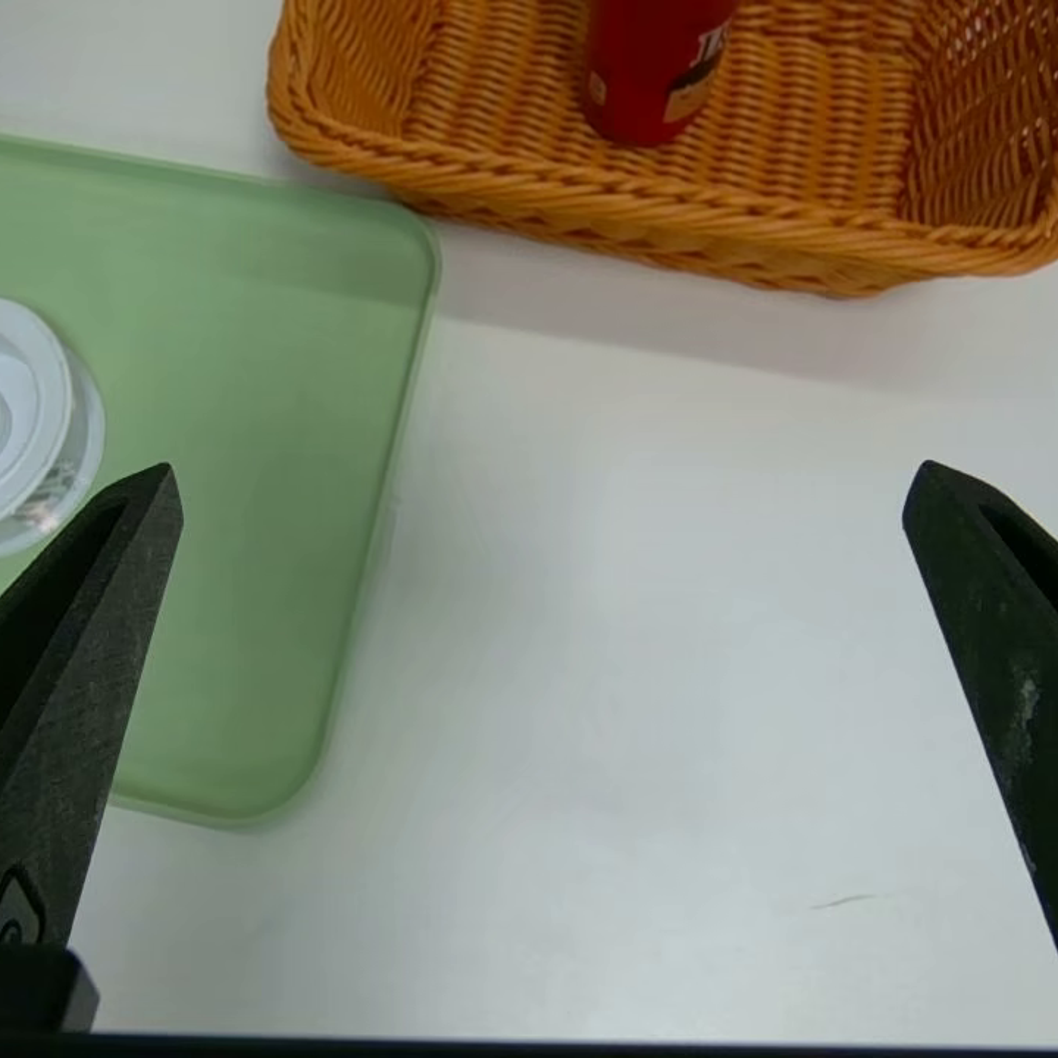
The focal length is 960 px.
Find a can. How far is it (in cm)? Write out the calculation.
Pixel: (667, 56)
Opposite edges: (587, 72), (716, 72)
Size in the image = 716 − 587 = 129 px
Physical size ≈ 5.3 cm
Depth = focal length × physical size ÷ size in the image = 960 × 5.3 ÷ 129 = 39.4 cm
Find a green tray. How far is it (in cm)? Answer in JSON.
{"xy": [231, 291], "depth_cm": 42.1}
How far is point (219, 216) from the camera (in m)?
0.432
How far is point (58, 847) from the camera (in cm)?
8.2
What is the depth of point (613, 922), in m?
0.349
